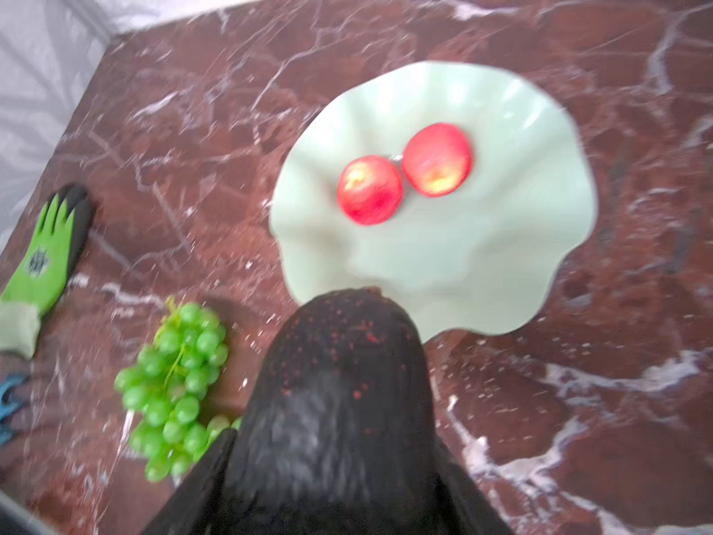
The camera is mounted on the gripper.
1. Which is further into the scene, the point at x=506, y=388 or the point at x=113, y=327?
the point at x=113, y=327
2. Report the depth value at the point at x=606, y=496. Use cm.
20.9 centimetres
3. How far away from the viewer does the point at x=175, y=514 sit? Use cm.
5.8 centimetres
